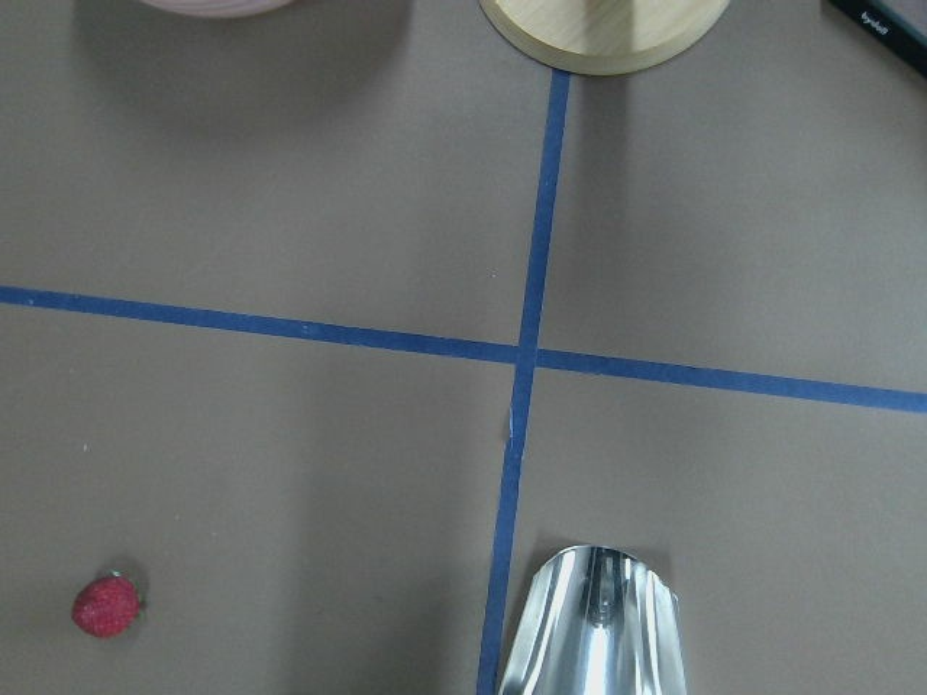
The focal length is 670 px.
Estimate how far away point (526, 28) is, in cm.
35.6
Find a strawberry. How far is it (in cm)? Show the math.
Pixel: (107, 604)
Opposite edges: (86, 586), (126, 626)
Size in the image = √((126 − 86)² + (626 − 586)²) = 57 px
True size ≈ 3.0 cm
Depth = focal length × true size ÷ size in the image = 670 × 3.0 ÷ 57 = 35.3 cm
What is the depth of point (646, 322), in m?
0.353
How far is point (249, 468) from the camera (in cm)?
36.8
